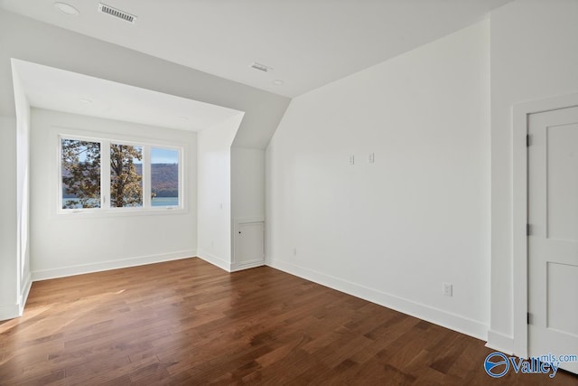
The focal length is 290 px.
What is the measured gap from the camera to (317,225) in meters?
4.33

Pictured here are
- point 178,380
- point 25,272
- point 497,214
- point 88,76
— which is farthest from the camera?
point 25,272

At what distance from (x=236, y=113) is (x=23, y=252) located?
3317 millimetres

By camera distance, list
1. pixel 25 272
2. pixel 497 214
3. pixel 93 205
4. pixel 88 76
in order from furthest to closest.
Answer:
pixel 93 205 → pixel 25 272 → pixel 88 76 → pixel 497 214

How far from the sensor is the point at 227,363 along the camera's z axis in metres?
2.30

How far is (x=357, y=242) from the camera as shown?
12.3 ft

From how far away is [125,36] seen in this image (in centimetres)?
277

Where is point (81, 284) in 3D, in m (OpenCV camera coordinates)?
(-3.05, 1.34, 4.22)

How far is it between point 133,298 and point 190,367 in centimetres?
189

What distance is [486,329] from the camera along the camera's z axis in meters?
2.62

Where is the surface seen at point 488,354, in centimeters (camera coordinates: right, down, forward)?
(167, 135, 240)

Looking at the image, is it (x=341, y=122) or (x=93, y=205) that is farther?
(x=93, y=205)

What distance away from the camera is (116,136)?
16.6ft

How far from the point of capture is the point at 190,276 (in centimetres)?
464

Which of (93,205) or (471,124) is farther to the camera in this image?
(93,205)

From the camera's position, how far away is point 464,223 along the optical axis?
279 centimetres

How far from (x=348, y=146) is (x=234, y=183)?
2105 mm

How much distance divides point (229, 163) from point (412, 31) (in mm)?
3264

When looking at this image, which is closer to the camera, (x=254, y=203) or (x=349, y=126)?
(x=349, y=126)

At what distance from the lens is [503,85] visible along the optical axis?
243cm

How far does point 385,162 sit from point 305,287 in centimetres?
206

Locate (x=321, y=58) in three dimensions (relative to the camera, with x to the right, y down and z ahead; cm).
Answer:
(37, -155, 329)

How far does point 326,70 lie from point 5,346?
4.31 m
